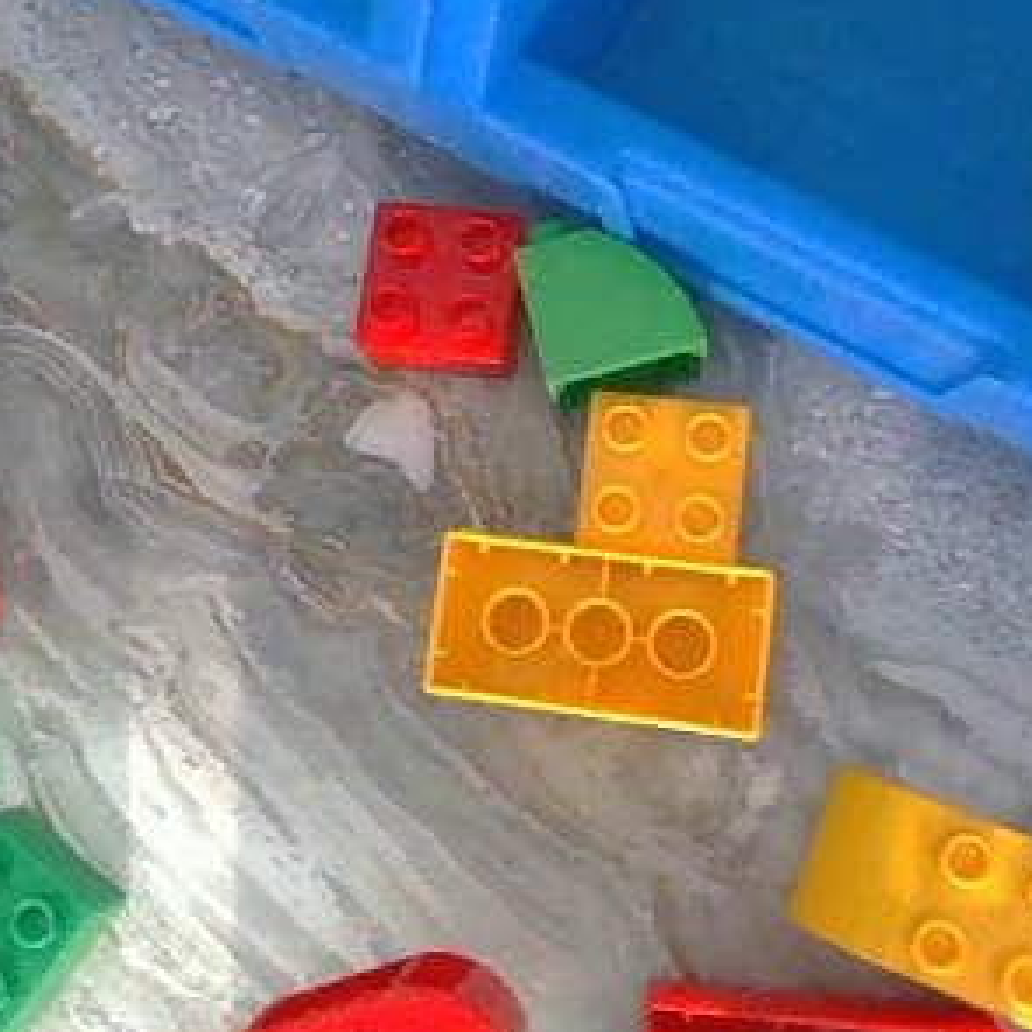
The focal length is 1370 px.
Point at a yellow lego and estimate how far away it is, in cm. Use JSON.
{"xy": [981, 911], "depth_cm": 24.5}
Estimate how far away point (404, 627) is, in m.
0.290
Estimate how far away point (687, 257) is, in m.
0.263
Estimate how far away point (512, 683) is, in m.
0.264
